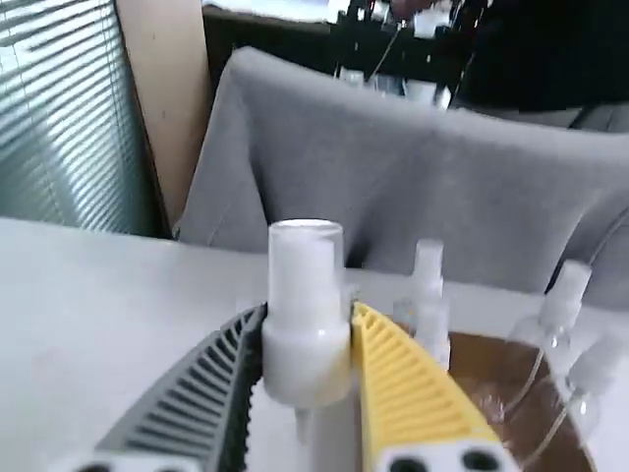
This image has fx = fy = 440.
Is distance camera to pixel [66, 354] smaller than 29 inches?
yes
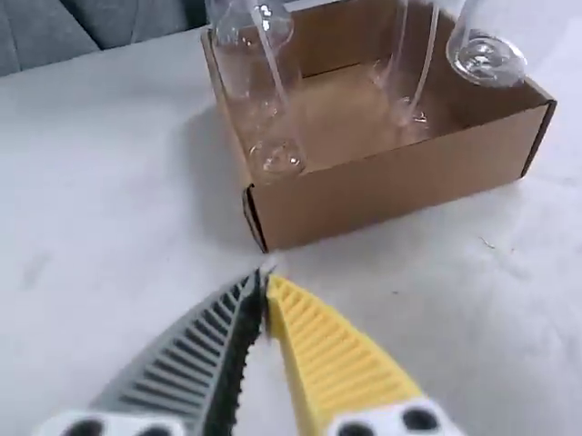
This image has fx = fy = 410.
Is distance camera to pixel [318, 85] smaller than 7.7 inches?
no
